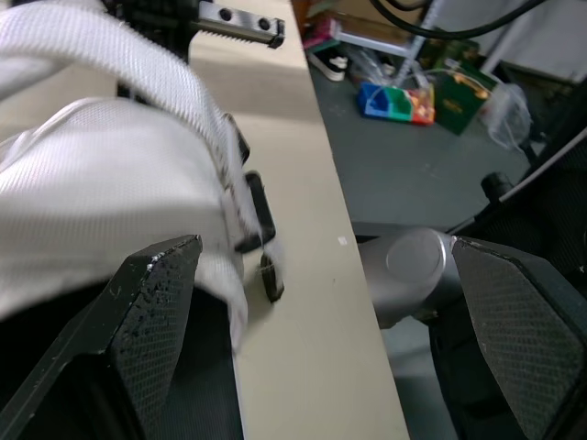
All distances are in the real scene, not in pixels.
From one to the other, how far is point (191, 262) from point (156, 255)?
19 mm

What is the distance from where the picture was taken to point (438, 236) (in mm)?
364

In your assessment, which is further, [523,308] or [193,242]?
[193,242]

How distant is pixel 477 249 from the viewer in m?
0.092

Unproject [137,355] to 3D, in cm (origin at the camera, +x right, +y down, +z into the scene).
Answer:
(-2.8, 2.4, 6.4)

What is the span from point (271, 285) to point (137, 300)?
109mm

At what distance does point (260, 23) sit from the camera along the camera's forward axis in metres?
0.180

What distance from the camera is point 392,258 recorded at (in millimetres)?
381

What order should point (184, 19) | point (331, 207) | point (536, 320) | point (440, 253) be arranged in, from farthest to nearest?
point (440, 253)
point (331, 207)
point (184, 19)
point (536, 320)

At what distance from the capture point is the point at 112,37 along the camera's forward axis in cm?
9.9

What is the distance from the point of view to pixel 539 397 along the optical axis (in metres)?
0.066

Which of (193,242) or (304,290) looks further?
(304,290)

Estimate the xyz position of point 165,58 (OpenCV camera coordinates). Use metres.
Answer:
(-0.039, -0.049, 0.108)

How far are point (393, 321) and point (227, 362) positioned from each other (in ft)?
0.999

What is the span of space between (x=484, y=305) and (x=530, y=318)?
0.74 inches

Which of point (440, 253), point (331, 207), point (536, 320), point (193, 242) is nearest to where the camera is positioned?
point (536, 320)

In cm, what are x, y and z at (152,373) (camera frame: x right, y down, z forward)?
(-2.8, 3.0, 7.0)

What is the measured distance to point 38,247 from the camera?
98 millimetres

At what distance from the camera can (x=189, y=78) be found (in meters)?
0.112

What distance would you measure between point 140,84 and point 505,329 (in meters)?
0.111

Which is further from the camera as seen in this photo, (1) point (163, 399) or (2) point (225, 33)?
(2) point (225, 33)

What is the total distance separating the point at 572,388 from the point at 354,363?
0.381 feet

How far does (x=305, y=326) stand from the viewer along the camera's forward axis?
0.567 ft
